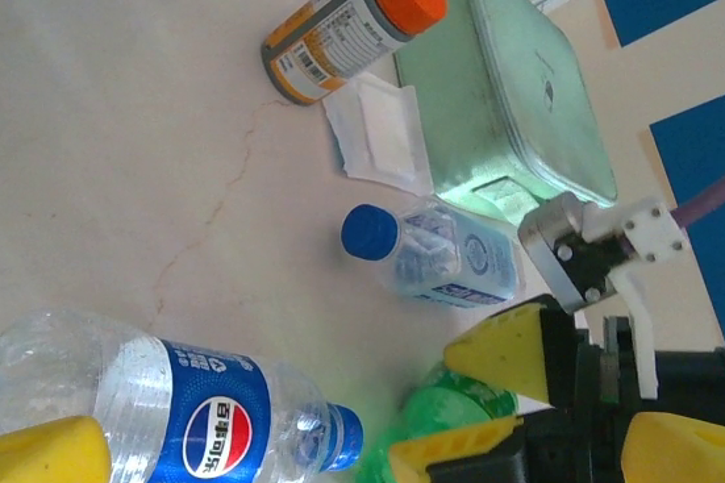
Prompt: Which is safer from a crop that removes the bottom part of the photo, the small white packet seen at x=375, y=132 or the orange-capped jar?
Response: the orange-capped jar

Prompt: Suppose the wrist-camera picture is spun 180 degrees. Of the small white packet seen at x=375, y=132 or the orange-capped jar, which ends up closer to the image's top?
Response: the small white packet

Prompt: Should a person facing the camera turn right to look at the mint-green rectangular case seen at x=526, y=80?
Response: no

